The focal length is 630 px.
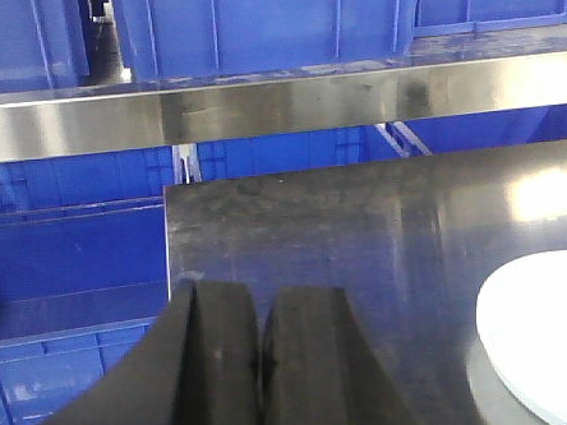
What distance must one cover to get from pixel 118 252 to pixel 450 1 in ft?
2.427

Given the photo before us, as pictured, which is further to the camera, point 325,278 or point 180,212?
point 180,212

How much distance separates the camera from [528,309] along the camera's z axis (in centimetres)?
46.8

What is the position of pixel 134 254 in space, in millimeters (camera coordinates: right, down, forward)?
(-288, 82, 1199)

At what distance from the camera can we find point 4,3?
58.7 centimetres

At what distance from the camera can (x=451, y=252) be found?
537 mm

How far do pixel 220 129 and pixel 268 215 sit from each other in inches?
4.31

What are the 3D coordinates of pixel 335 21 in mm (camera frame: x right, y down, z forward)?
(55, -206, 675)

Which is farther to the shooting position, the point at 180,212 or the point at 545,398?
the point at 180,212

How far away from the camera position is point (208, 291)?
0.374 feet

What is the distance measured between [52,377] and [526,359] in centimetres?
68.2

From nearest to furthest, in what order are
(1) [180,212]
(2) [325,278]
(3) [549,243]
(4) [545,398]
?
(4) [545,398] < (2) [325,278] < (3) [549,243] < (1) [180,212]

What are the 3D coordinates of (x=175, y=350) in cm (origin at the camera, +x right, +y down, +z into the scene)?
(-1.6, 2.0, 9.2)

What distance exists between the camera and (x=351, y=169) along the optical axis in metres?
0.669

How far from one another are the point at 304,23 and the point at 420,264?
0.983 feet

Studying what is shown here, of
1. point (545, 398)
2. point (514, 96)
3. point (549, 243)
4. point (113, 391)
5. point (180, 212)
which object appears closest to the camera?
point (113, 391)

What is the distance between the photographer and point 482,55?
2.223ft

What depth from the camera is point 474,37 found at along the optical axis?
30.61 inches

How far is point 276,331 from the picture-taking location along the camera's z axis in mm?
100

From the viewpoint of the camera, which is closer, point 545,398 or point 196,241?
point 545,398

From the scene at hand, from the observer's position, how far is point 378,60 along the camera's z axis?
0.690 m

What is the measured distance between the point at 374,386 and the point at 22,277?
119.8 cm

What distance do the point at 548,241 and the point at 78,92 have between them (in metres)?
0.457
